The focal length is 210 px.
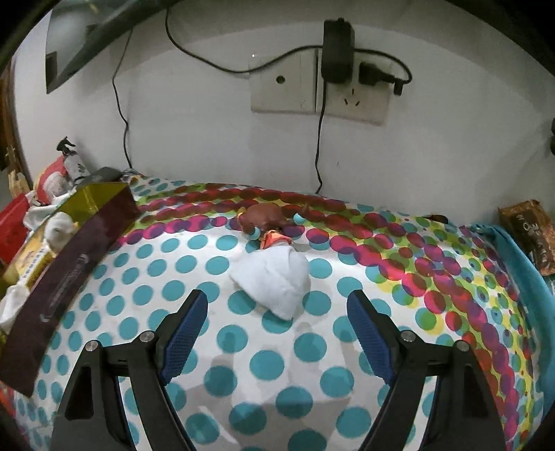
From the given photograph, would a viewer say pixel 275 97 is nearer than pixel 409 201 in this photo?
Yes

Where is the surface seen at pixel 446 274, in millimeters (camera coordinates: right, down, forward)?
(189, 44, 180)

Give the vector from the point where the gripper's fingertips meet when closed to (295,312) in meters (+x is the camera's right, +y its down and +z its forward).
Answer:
(0.014, 0.025, 0.035)

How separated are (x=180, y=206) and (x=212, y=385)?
0.24 m

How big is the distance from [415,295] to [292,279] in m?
0.12

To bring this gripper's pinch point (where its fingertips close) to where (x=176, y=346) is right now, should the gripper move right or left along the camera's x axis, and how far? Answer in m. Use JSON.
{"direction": "left", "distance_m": 0.041}

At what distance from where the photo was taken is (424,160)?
0.22 meters

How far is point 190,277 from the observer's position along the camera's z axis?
192 millimetres

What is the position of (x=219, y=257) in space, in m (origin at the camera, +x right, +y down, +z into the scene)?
(-0.059, 0.022, 0.212)

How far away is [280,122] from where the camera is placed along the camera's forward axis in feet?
0.81

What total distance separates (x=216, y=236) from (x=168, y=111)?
235mm

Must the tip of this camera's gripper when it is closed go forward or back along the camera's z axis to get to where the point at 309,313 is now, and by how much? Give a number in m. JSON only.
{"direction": "forward", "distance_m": 0.034}

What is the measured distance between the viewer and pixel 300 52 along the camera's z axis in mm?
178

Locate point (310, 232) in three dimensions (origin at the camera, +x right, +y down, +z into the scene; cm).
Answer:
(3.7, -0.3, 23.6)

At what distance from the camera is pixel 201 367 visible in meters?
0.13

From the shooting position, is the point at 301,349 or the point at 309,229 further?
the point at 309,229

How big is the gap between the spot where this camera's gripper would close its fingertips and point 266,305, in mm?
21

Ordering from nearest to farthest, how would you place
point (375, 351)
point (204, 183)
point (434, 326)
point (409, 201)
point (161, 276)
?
point (375, 351) → point (434, 326) → point (161, 276) → point (409, 201) → point (204, 183)

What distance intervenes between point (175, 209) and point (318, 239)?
200 millimetres

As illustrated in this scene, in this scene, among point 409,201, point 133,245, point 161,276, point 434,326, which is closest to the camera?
point 434,326

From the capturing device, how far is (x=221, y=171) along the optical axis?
325mm

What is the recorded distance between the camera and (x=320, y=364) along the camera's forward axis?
0.427ft

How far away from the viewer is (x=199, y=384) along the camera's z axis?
0.384ft

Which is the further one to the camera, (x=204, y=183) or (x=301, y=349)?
(x=204, y=183)

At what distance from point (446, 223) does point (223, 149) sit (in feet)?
1.17

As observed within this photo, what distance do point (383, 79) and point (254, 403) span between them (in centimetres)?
30.5

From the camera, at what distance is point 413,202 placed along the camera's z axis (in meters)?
0.26
